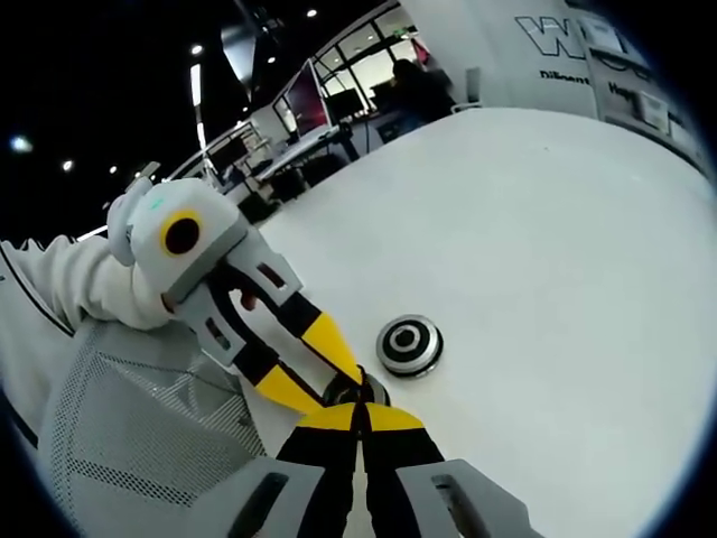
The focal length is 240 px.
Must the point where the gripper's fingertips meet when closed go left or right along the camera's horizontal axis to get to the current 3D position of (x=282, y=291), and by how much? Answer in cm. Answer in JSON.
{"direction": "left", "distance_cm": 5.3}

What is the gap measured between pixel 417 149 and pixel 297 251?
390 mm

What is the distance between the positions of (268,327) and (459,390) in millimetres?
203

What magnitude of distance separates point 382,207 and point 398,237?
0.09 meters

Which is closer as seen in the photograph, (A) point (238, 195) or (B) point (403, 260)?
(B) point (403, 260)

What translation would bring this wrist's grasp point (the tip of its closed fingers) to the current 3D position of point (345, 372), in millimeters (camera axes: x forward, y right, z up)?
(7, -13, 11)

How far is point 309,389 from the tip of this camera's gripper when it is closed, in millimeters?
36

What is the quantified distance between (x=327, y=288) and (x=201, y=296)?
13.7cm

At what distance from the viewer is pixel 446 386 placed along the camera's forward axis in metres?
0.13

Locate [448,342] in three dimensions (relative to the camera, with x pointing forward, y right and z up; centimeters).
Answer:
(15.4, 6.1, -3.9)

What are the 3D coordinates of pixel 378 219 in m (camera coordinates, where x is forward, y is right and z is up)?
(0.313, 0.023, 0.091)

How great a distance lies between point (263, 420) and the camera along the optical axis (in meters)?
0.16

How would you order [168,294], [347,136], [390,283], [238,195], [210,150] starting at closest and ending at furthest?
1. [168,294]
2. [390,283]
3. [347,136]
4. [238,195]
5. [210,150]

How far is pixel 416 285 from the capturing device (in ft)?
0.67

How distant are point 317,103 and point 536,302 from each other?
692 millimetres

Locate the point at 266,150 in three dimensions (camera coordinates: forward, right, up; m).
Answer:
(3.350, -1.625, 2.312)

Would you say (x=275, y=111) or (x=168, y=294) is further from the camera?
(x=275, y=111)

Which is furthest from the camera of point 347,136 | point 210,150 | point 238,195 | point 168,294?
point 210,150

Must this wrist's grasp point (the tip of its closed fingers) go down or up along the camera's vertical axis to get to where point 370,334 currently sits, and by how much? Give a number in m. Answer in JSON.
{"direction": "up", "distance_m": 0.023}

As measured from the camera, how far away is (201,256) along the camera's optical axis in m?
0.12

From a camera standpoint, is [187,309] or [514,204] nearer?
[187,309]

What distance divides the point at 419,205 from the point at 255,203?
3379mm

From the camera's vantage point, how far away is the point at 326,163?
2.10 meters

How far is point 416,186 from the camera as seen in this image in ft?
1.12

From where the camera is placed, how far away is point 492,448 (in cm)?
9.3

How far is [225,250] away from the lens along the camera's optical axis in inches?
5.59

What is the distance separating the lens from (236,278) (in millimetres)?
150
